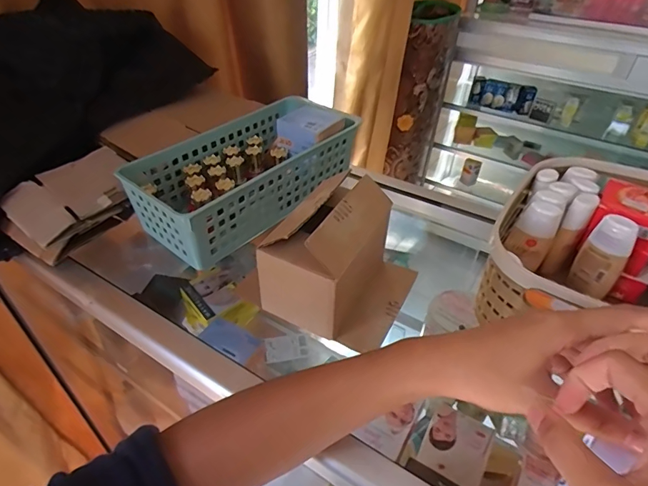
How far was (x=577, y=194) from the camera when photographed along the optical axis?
1.362ft

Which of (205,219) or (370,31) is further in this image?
(370,31)

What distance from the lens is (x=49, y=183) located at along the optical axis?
47.8cm

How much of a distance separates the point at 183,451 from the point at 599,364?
271mm

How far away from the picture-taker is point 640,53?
50.41 inches

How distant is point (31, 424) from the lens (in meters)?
0.797

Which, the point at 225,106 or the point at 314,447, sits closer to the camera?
the point at 314,447

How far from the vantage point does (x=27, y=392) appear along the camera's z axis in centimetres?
86.8

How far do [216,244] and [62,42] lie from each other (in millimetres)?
391

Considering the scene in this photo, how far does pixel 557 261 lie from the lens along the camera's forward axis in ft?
1.461

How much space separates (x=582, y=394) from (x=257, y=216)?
1.163ft

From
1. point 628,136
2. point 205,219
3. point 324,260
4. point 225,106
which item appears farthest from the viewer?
point 628,136

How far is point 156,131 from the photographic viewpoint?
0.621 meters

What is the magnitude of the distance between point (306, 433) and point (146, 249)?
0.623 metres

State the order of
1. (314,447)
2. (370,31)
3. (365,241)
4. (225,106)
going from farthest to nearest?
(370,31) → (225,106) → (365,241) → (314,447)

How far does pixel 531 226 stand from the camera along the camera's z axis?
1.331 feet

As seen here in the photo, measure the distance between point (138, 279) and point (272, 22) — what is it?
52.6cm

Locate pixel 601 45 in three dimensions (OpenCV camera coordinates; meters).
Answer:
(0.871, -0.623, 1.352)

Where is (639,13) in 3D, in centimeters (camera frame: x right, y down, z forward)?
(101.4, -73.9, 138.9)

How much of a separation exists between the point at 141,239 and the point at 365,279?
54.2 cm

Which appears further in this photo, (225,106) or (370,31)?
(370,31)

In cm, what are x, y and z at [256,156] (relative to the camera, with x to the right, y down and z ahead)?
(-8.9, -11.4, 54.7)

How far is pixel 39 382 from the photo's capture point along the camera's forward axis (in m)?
0.882
